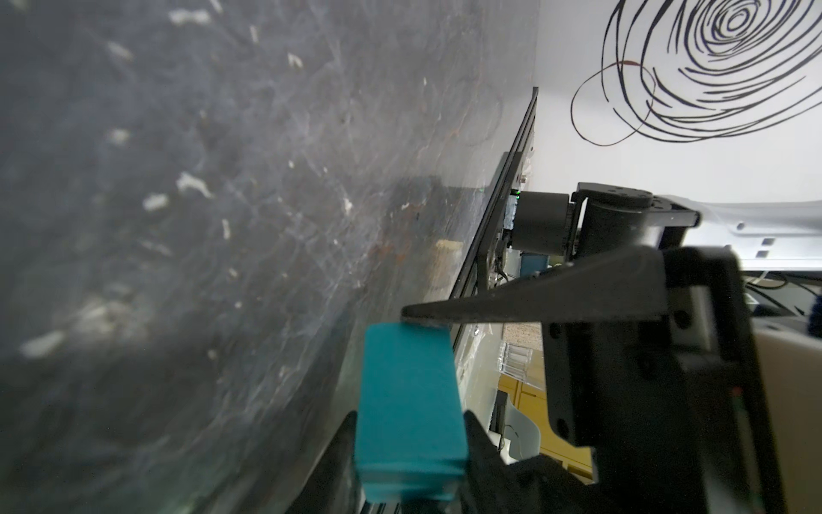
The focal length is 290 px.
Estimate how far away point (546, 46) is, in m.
0.462
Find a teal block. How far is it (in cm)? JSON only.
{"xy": [410, 400], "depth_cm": 8.3}
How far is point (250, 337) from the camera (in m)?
0.064
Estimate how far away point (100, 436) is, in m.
0.043
